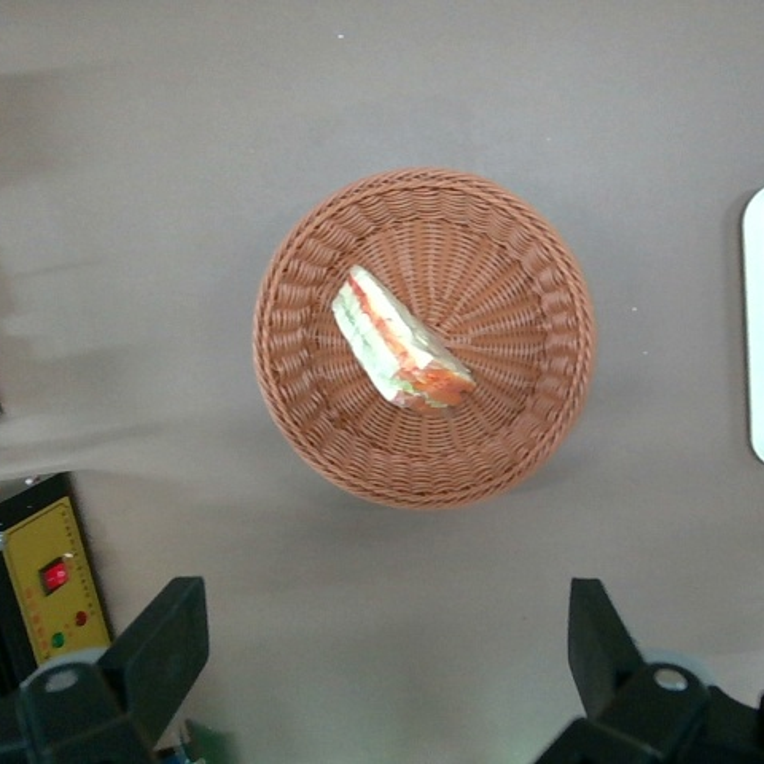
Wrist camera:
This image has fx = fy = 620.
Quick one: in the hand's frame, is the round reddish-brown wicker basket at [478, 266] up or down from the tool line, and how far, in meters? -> Up 0.096 m.
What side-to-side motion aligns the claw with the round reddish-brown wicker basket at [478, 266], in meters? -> Right 0.050 m.
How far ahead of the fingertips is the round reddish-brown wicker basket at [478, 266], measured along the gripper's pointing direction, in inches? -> Roughly 16.3 in.
